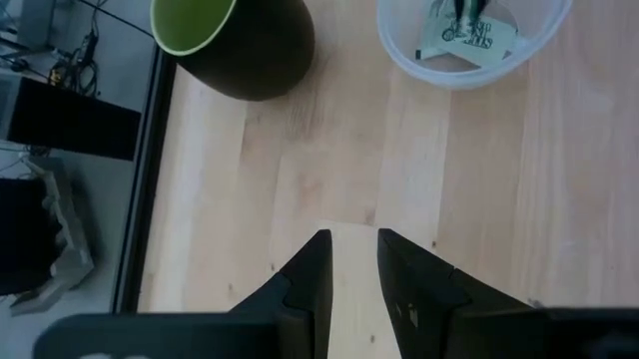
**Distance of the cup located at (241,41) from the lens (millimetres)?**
210

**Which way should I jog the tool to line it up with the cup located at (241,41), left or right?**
left

